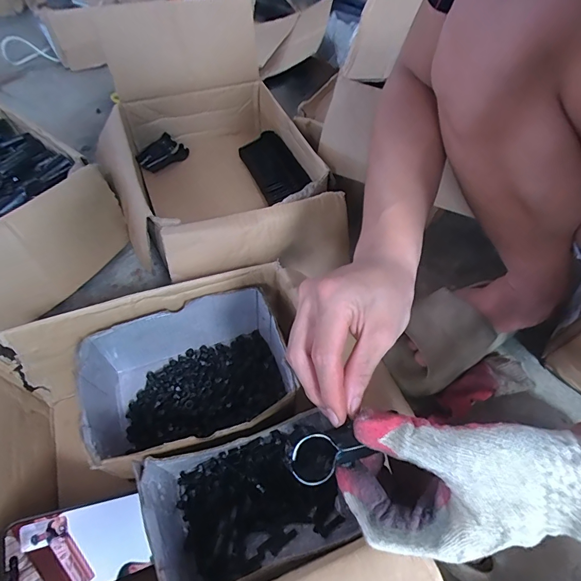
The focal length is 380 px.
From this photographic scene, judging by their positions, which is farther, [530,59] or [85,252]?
[85,252]

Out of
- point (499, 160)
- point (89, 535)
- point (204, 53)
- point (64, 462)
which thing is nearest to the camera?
point (499, 160)

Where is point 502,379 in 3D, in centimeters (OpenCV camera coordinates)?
(27.1, 11.3, 47.9)

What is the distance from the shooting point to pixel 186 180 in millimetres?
717

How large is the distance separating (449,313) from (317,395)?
289 millimetres

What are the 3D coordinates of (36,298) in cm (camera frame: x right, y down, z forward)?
(-37.1, 1.2, 54.7)

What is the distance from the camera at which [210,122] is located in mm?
766

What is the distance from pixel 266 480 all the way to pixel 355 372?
221mm

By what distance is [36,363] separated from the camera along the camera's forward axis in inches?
16.60

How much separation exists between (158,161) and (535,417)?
0.736 m

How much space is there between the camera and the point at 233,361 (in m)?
0.487

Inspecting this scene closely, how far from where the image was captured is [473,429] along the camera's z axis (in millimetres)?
219

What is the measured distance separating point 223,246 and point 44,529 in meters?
0.338

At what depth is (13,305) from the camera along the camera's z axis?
20.75 inches

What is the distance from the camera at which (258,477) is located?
1.343 ft

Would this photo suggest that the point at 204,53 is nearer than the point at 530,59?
No

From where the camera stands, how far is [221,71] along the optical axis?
0.726 meters

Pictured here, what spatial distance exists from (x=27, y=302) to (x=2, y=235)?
9.8cm

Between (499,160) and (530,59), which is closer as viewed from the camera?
(530,59)

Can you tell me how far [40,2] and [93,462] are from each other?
1.301 meters

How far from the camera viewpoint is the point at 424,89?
0.351 meters

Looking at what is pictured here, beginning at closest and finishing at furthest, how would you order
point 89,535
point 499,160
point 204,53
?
point 499,160 → point 89,535 → point 204,53

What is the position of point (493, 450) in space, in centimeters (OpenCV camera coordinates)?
(11.3, 8.9, 20.8)
